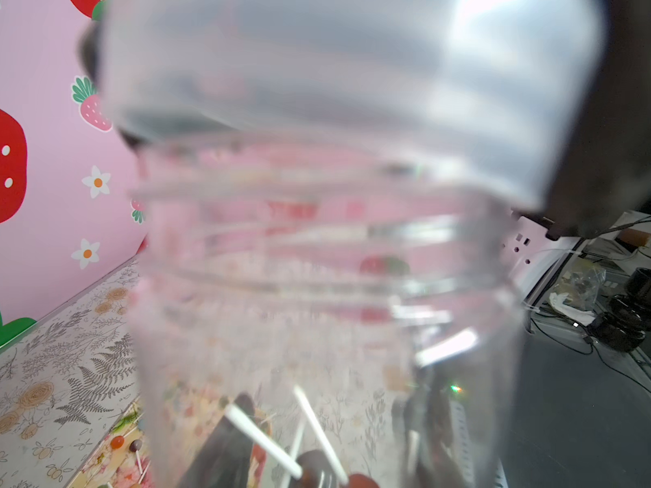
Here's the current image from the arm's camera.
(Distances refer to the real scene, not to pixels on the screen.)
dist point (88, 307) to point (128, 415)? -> About 0.28 m.
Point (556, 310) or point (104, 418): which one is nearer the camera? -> Point (104, 418).
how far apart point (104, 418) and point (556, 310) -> About 1.01 m.
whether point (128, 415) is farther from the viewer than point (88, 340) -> No.
